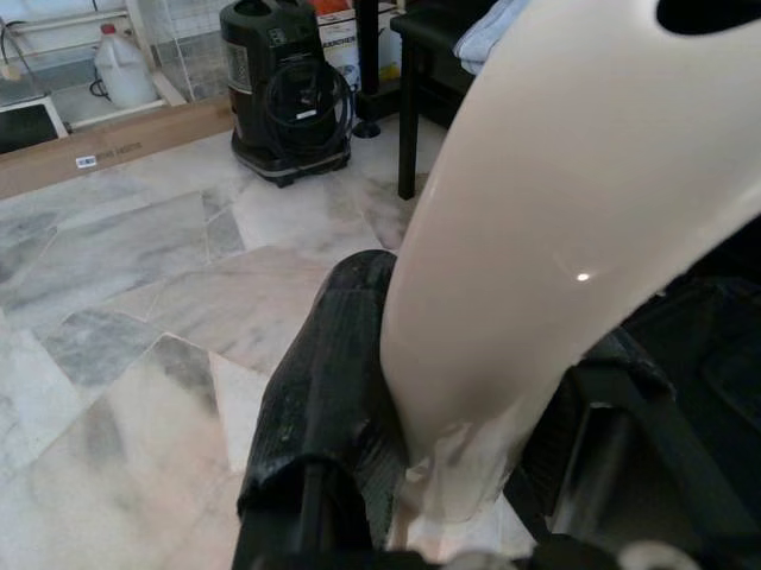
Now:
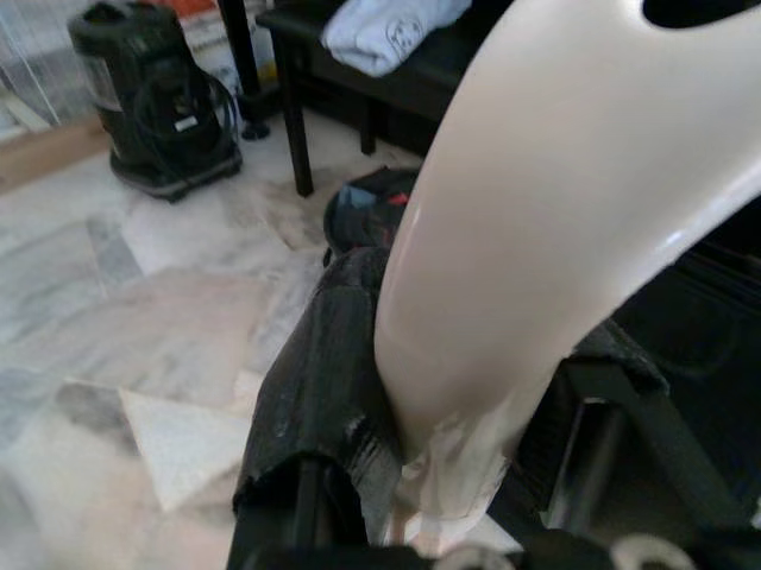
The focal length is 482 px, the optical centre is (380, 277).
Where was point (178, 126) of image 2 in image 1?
[300, 116]
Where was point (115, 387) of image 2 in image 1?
[206, 349]
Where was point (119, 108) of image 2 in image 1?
[250, 93]
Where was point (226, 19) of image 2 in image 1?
[359, 19]
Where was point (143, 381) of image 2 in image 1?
[231, 348]
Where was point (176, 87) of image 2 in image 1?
[305, 79]
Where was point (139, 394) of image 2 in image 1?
[226, 359]
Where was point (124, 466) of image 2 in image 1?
[203, 422]
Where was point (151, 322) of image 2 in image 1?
[246, 294]
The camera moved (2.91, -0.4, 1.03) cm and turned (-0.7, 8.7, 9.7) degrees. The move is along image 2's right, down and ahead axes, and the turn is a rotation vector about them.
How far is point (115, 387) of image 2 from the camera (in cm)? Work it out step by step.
Same point in image 1: (206, 349)
Lens distortion: small
With the camera's turn undone = (206, 349) rotated by (0.7, -8.7, -9.7) degrees = (134, 384)
Shift in x = 134 − 115 = 19 px
Pixels from centre = 134 − 380 = -246 px
Depth = (focal length × move right − pixels from centre × move ahead) / shift = (482 × 2.91 − (-246) × 1.03) / 19 = (1402.62 − (-253.38)) / 19 = 1656 / 19 = 87.2 cm
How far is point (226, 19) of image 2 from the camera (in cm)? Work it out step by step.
Same point in image 1: (359, 19)
Lens distortion: small
With the camera's turn undone = (359, 19) rotated by (0.7, -8.7, -9.7) degrees = (239, 18)
Shift in x = 239 − 226 = 13 px
Pixels from centre = 239 − 380 = -141 px
Depth = (focal length × move right − pixels from centre × move ahead) / shift = (482 × 2.91 − (-141) × 1.03) / 13 = (1402.62 − (-145.23)) / 13 = 1547.85 / 13 = 119.1 cm
